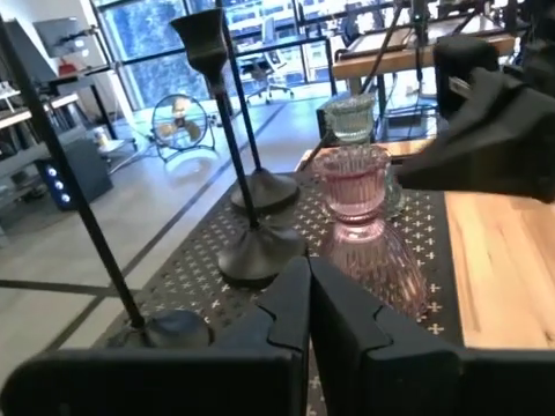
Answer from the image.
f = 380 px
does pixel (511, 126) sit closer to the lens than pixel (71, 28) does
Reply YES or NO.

YES

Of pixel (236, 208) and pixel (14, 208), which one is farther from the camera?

pixel (14, 208)

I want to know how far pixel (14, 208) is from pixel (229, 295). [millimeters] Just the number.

4052

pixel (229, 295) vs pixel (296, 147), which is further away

pixel (296, 147)

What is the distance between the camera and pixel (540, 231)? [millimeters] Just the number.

462

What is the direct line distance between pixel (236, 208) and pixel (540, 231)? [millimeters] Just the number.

379

